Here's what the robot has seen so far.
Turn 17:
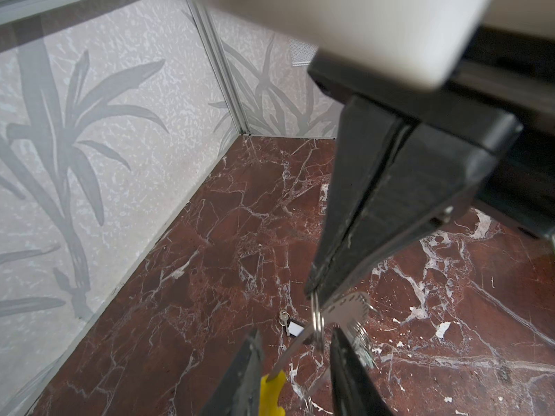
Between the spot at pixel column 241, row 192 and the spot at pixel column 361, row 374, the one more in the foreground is the spot at pixel column 361, row 374.
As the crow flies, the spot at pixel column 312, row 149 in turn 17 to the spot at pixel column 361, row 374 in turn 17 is 593 mm.
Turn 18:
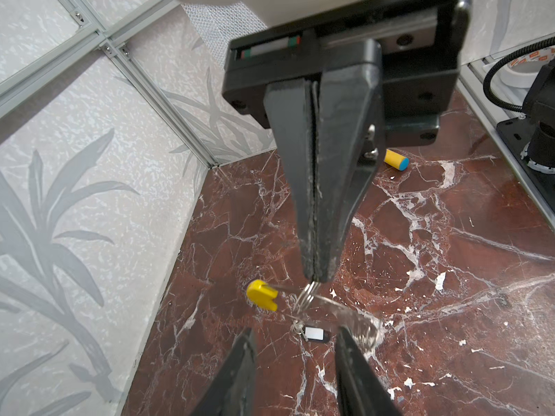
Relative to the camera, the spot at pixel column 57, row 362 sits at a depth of 416 mm.
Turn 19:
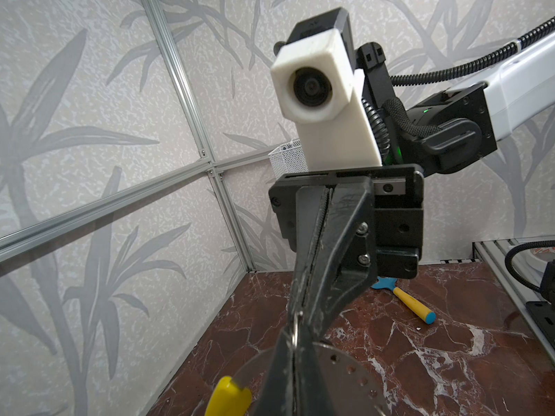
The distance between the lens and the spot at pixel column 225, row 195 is 831 mm.
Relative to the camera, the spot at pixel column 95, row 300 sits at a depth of 491 mm.
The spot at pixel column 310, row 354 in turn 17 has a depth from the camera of 325 mm.
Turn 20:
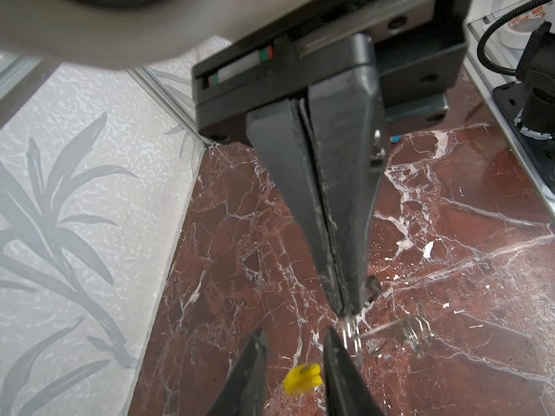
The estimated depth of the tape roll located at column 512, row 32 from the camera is 401 mm.
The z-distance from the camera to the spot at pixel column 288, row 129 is 80 mm.
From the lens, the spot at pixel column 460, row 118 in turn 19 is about 189 mm away.
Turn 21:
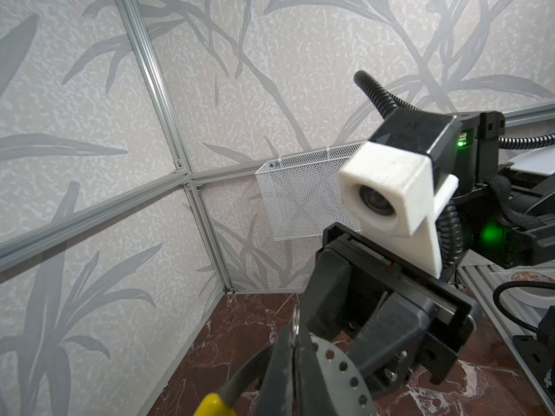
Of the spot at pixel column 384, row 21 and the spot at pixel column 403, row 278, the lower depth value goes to the spot at pixel column 403, row 278.
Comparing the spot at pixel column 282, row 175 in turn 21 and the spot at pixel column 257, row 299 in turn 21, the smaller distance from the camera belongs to the spot at pixel column 282, row 175 in turn 21.
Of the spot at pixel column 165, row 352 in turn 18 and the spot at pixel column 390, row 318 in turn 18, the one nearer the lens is the spot at pixel column 390, row 318 in turn 18.
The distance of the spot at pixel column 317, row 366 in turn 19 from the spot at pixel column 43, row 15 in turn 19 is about 722 mm.
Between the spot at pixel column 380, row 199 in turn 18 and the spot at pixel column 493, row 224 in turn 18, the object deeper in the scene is the spot at pixel column 380, row 199 in turn 18.
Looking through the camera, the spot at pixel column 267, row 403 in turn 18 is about 340 mm away.
